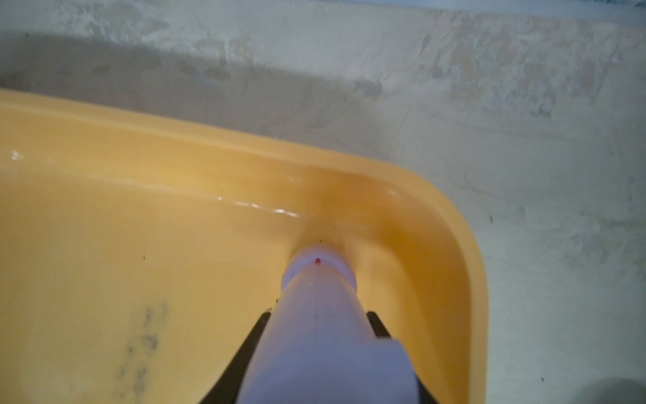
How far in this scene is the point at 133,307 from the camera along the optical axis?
0.511 feet

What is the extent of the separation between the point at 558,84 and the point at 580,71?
0.88 inches

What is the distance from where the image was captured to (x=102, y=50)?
0.179m

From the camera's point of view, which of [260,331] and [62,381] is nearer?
[260,331]

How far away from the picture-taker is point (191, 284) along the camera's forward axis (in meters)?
0.158

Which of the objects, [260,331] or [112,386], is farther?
[112,386]

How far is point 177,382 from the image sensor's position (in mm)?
152

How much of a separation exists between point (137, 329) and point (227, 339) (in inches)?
2.42

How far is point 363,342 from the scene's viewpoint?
0.065m

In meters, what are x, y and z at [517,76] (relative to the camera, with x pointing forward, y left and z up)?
(0.184, -0.162, 0.093)

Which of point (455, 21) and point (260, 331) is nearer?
point (260, 331)

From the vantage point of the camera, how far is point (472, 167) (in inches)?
6.89

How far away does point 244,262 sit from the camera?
16.1 centimetres

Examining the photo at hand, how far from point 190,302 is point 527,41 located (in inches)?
12.79

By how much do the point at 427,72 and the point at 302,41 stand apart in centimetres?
10.3

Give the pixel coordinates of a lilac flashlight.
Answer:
(321, 336)

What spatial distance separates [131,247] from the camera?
16.0cm

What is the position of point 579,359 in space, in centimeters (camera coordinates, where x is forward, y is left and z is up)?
(16.2, -18.7, -10.7)
